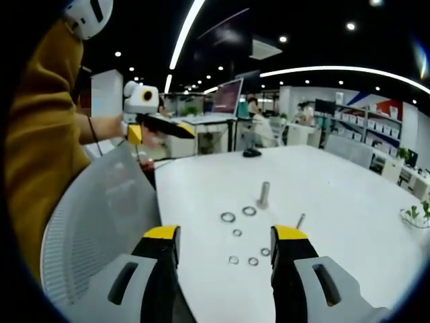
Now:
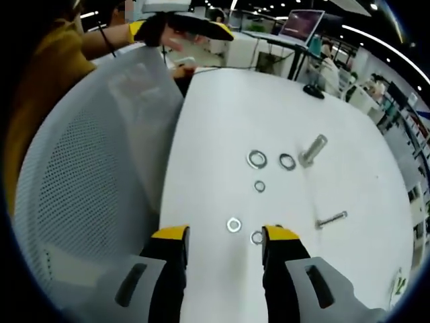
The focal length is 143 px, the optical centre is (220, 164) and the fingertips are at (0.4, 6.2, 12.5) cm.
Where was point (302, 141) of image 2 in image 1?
[254, 192]
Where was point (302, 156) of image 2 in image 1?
[258, 201]
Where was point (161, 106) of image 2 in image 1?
[142, 197]
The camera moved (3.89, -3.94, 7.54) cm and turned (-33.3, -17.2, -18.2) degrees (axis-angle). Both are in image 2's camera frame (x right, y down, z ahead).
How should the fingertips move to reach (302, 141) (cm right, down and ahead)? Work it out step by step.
In image 1: (254, 192)
Lens distortion: too large to triangulate
Estimated depth ≈ 26.8 cm
Right of the camera ≈ 17.7 cm
Down from the camera ≈ -4.9 cm
Offset = (right, down, depth) - fingertips = (17.7, -4.9, 26.8) - (0.4, 6.2, 12.5) = (17.3, -11.1, 14.3) cm
Between the fingers? no
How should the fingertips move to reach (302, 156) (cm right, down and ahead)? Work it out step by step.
In image 1: (258, 201)
Lens distortion: too large to triangulate
Estimated depth ≈ 23.6 cm
Right of the camera ≈ 15.5 cm
Down from the camera ≈ -1.5 cm
Offset = (right, down, depth) - fingertips = (15.5, -1.5, 23.6) - (0.4, 6.2, 12.5) = (15.1, -7.7, 11.1) cm
Between the fingers? no
